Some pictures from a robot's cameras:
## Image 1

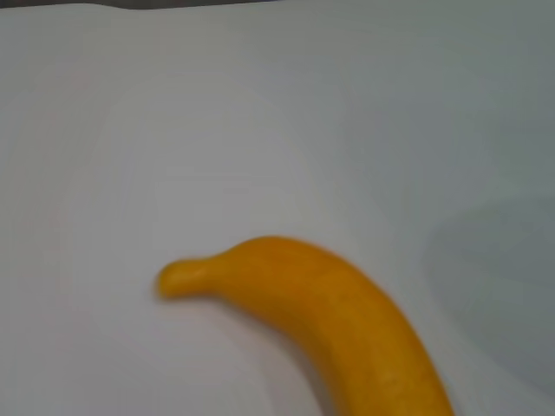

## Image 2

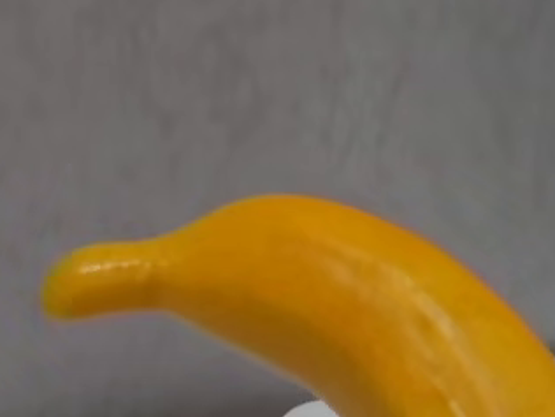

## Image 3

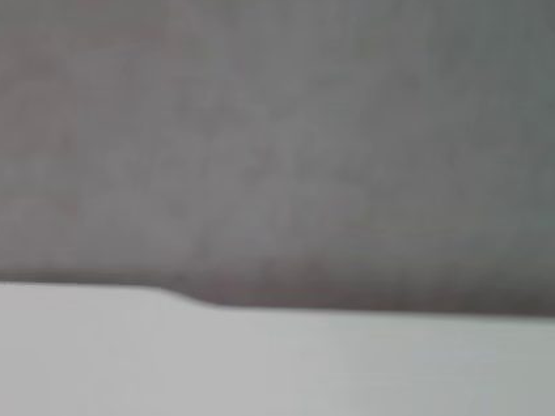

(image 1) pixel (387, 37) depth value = 16.7 inches.
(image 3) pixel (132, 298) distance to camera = 22.2 inches.
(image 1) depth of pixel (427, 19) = 17.4 inches.
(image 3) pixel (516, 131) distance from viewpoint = 22.9 inches.
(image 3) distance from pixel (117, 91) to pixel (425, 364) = 10.8 inches.
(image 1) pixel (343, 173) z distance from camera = 12.2 inches.
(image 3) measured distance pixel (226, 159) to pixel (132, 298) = 4.7 inches.
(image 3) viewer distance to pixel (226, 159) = 21.8 inches.
